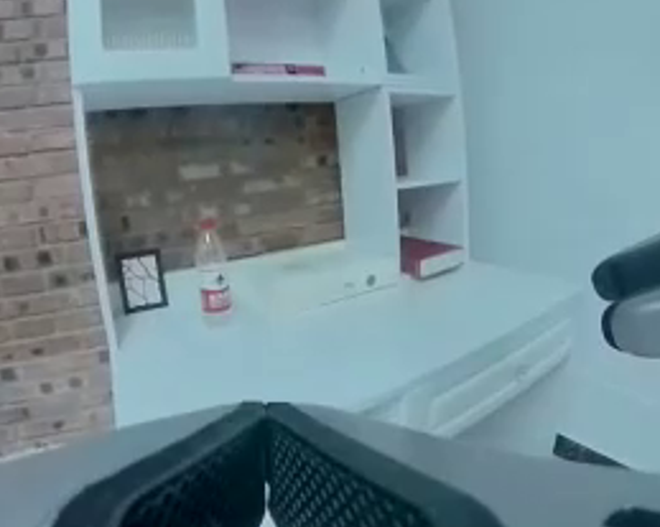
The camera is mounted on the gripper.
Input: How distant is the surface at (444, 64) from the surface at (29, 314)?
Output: 136.0 cm
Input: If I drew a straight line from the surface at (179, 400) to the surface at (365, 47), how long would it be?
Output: 90.9 cm
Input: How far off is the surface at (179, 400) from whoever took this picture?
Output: 52.9 cm
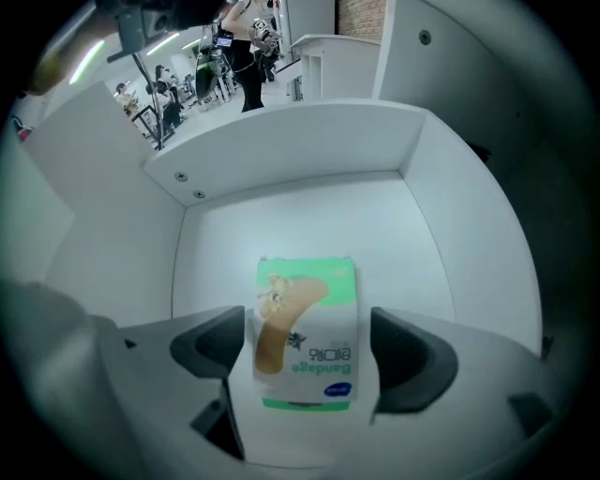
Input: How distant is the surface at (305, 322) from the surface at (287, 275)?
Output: 3.5 cm
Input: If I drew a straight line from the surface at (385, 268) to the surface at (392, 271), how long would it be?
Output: 0.7 cm
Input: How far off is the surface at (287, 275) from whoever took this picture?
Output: 10.0 cm
